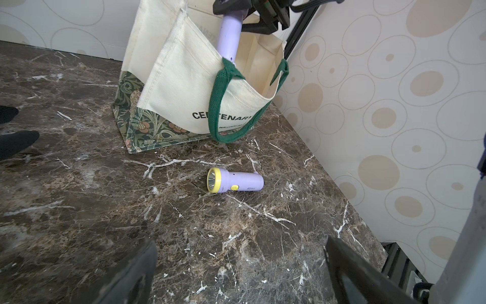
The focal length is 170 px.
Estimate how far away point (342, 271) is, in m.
0.082
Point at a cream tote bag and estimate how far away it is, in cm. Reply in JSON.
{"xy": [186, 97], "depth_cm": 25.3}
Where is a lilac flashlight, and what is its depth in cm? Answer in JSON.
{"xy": [223, 181], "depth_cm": 31.3}
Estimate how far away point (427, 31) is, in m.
0.424
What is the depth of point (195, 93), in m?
0.246
